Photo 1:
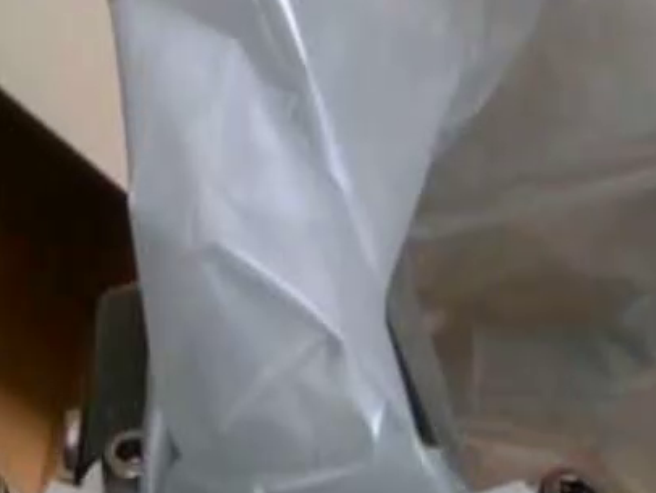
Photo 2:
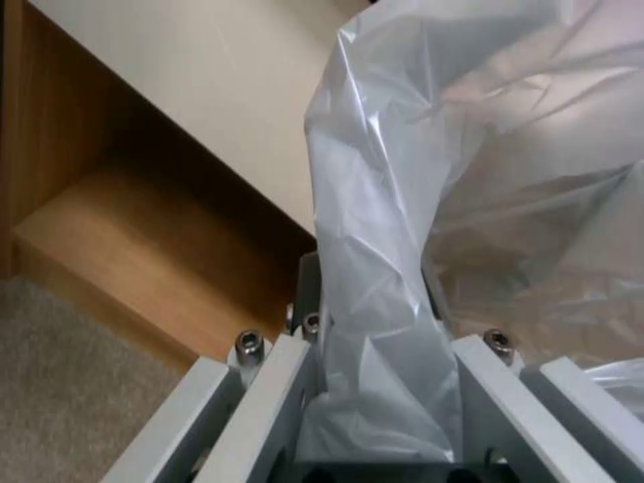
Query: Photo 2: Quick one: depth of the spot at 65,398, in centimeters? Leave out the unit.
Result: 37.6
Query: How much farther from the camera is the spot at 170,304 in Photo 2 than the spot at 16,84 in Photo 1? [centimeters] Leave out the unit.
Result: 15.2
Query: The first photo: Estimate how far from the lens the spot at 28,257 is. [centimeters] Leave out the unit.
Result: 56.2
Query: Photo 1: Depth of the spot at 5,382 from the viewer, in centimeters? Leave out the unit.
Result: 49.3
